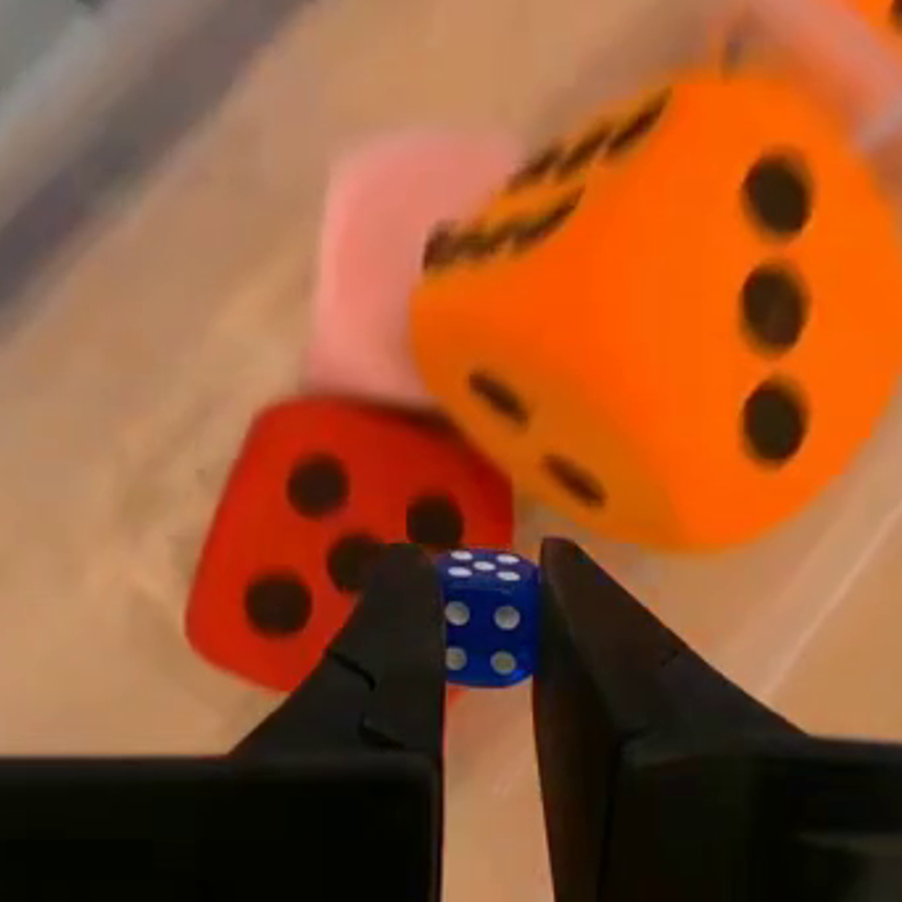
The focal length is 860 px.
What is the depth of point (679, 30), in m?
0.345
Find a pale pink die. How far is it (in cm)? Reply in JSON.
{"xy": [412, 180], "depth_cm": 24.1}
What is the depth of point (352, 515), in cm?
23.0
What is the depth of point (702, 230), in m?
0.162
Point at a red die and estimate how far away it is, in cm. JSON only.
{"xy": [354, 478], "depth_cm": 23.2}
